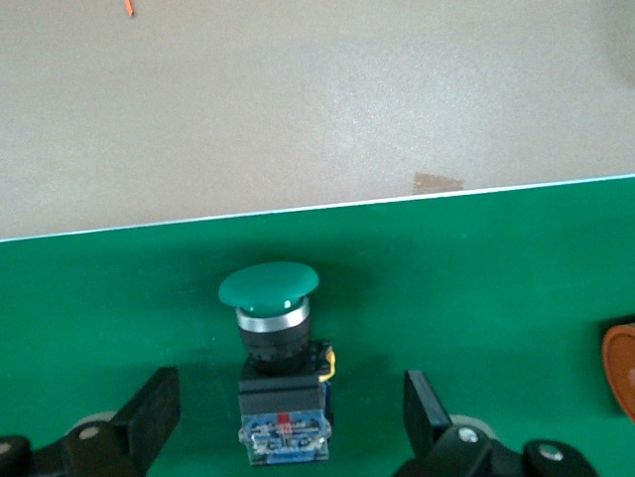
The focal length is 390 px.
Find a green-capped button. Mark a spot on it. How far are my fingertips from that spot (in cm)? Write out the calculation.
Where the fingertips would meet: pixel (294, 380), depth: about 16.4 cm
Green-capped button: pixel (268, 290), depth: about 15.0 cm
Forward = object depth - fingertip depth = 15.0 - 16.4 = -1.4 cm
Right of the fingertips: about -0.9 cm
Down from the fingertips: about -4.0 cm
Straight-line distance = sqrt(forward^2 + right^2 + down^2) = sqrt((-1.4)^2 + (-0.9)^2 + (-4.0)^2) = 4.3 cm
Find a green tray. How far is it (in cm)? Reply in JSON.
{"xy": [492, 292], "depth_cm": 16.2}
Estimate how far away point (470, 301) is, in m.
0.16
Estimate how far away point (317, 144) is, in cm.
23.0
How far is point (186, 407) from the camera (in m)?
0.18
